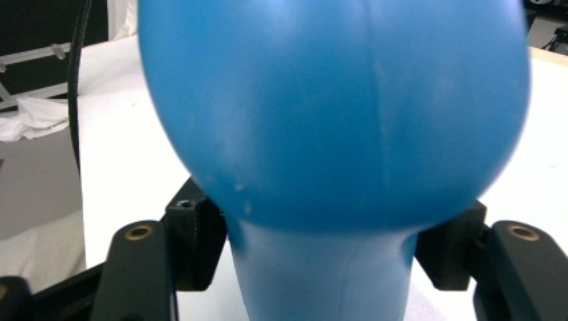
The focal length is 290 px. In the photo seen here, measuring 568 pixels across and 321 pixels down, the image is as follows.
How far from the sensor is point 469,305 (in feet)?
0.489

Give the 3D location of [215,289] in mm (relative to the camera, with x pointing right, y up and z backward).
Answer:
(-40, -75, -168)

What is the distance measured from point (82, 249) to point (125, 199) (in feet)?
0.661

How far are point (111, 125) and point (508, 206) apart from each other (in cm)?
36.4

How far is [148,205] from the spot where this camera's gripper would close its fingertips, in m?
0.159

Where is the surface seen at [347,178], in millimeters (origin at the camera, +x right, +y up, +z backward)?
(10, -3, -45)

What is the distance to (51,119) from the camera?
59.93 inches

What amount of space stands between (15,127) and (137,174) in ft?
5.826

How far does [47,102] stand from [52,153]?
0.326m

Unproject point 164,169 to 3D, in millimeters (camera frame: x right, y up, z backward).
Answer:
(-103, -8, -252)

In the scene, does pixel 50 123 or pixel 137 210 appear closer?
pixel 137 210

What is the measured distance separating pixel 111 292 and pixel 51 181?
154.7cm

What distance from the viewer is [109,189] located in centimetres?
23.9

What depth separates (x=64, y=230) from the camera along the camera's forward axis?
37.8cm

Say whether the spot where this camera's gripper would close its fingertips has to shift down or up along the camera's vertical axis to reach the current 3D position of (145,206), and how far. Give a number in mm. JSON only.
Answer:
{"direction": "down", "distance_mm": 29}

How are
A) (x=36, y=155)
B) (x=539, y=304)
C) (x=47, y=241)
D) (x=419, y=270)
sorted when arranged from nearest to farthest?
(x=539, y=304) < (x=419, y=270) < (x=47, y=241) < (x=36, y=155)

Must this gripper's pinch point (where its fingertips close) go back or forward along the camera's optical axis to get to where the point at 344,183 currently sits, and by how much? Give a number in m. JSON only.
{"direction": "back", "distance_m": 0.067}

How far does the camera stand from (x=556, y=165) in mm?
220

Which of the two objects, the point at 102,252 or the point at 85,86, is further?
the point at 85,86

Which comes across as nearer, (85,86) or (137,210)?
(137,210)

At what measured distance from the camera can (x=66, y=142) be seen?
4.777 feet

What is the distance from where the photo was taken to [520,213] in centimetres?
19.0

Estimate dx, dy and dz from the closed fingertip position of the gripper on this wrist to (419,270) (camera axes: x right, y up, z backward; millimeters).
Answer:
(69, -57, -54)

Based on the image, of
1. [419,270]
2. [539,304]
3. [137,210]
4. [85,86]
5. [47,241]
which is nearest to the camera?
[539,304]

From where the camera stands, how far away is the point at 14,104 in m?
1.527

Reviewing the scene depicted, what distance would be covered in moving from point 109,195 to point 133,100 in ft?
0.526

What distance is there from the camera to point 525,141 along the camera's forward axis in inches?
9.55
